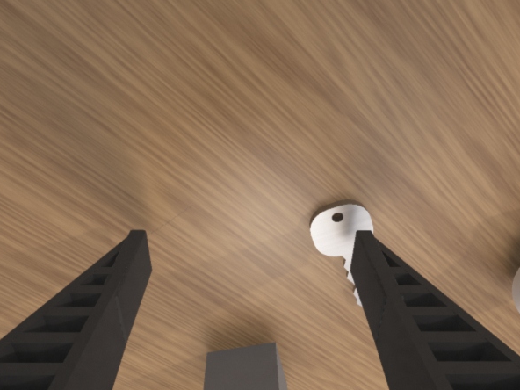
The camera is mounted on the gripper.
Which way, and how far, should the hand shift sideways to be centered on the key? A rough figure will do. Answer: 30 millimeters to the right
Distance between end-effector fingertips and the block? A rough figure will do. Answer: 62 millimeters
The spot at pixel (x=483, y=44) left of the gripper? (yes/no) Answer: No
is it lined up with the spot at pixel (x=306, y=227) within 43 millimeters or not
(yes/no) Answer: Yes
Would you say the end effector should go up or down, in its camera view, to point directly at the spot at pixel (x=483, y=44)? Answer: Up
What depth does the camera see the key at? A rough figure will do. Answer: 132 millimeters
